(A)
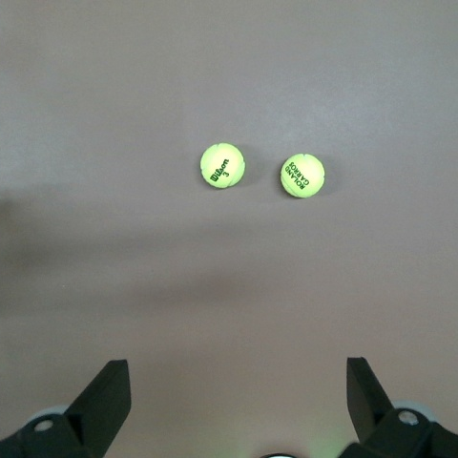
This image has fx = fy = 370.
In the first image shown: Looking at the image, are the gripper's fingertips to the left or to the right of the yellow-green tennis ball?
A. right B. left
B. left
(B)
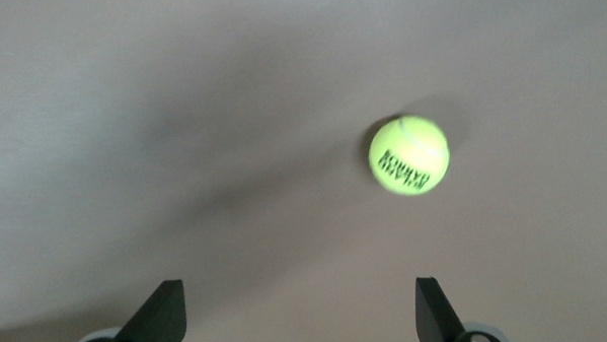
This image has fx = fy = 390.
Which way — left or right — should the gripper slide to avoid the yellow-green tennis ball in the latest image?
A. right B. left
B. left
